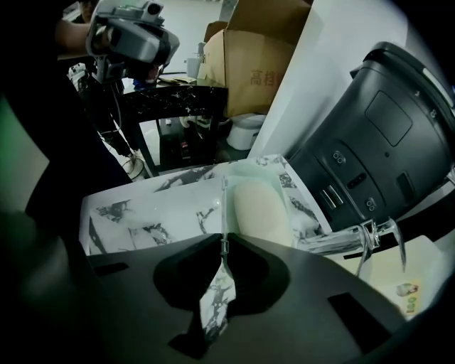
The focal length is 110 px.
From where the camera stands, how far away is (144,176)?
0.799 meters

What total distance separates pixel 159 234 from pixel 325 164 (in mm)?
648

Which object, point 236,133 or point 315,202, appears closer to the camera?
point 315,202

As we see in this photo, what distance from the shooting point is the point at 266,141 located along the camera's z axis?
588mm

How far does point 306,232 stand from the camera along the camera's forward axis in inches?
7.69

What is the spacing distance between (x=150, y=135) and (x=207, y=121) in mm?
952

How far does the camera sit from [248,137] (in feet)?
3.153

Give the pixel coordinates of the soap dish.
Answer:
(248, 170)

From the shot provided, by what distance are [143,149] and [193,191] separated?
58.1 cm

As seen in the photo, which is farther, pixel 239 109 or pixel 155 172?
pixel 155 172

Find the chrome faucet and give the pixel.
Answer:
(359, 240)

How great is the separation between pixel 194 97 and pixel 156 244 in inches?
22.92

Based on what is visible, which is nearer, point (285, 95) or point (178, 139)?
point (285, 95)

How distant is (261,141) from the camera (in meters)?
0.618

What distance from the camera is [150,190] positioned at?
0.145 metres

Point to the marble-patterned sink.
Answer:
(153, 213)

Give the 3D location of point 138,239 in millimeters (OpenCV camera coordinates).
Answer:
(-244, 159, 222)

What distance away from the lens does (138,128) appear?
41.4cm

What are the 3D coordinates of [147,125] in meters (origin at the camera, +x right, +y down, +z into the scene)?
(-1.375, -0.950, 1.458)

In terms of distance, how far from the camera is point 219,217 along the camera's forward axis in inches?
12.25
